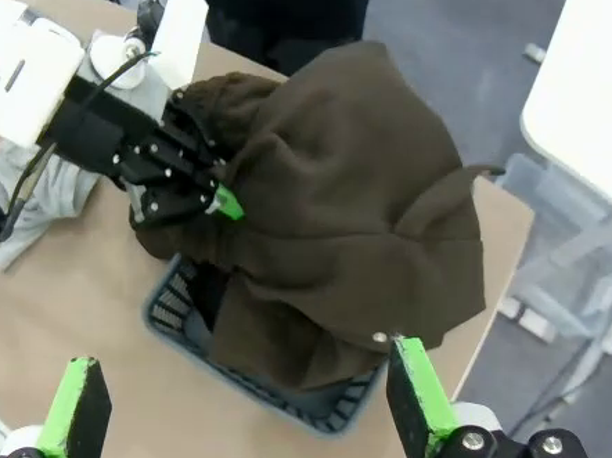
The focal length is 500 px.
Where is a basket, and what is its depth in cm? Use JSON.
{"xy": [169, 310], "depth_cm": 50.6}
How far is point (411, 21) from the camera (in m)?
1.804
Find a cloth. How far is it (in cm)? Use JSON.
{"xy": [63, 191], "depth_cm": 61.0}
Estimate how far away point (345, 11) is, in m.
0.763
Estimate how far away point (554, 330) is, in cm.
140.8
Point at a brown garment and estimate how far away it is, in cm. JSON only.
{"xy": [355, 244], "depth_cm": 36.2}
